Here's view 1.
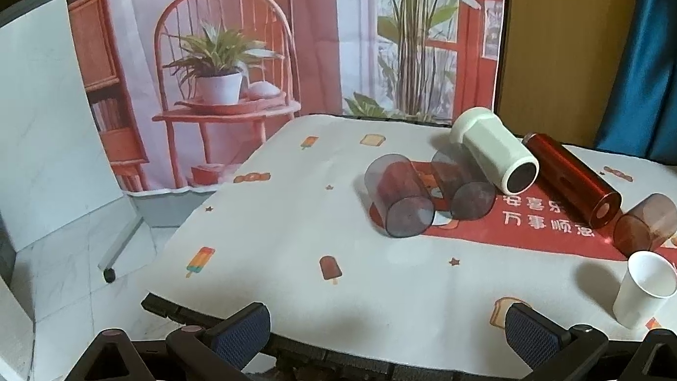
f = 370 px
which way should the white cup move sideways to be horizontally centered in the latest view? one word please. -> left
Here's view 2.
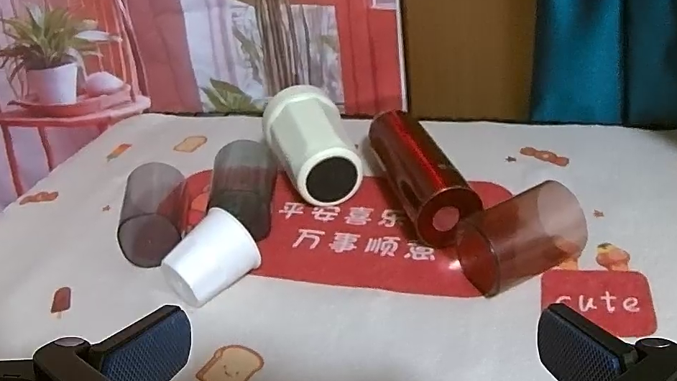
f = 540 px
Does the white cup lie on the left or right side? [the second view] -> left
